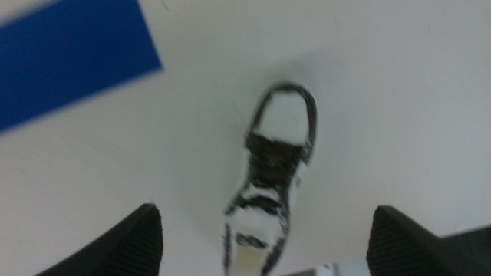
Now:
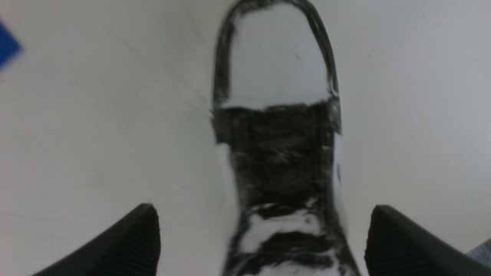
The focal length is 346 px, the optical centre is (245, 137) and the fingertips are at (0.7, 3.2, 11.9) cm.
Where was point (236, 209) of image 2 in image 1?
[245, 179]
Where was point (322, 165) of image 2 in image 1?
[288, 172]
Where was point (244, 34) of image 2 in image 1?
[275, 103]
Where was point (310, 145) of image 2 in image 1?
[286, 161]
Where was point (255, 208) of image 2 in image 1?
[252, 180]
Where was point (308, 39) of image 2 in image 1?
[304, 114]
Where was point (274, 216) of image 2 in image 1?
[260, 187]
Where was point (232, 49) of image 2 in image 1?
[266, 107]
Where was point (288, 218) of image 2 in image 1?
[265, 190]
